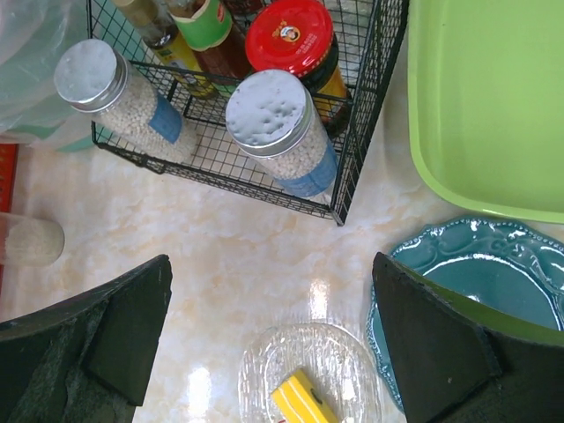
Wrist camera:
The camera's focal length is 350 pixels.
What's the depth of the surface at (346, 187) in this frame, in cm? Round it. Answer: Around 34 centimetres.
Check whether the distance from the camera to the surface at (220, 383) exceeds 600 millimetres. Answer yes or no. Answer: No.
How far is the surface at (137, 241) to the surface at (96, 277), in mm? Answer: Around 75 millimetres.
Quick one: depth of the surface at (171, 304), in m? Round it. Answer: Around 0.42 metres.
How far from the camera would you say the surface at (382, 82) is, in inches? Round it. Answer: Around 14 inches.
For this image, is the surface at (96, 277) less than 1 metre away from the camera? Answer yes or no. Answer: Yes.
